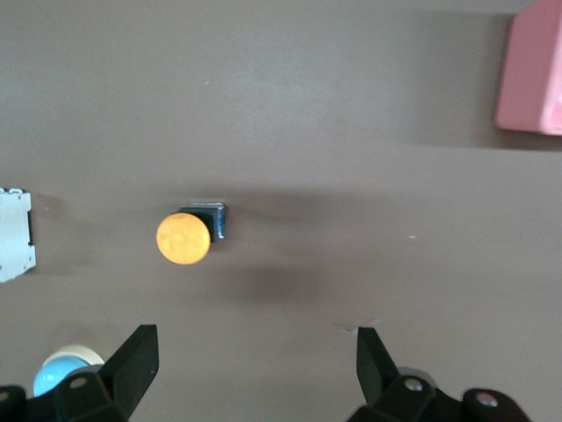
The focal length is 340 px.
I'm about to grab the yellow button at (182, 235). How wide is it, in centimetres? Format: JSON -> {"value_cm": 4.0}
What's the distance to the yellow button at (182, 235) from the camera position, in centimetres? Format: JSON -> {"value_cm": 24.8}
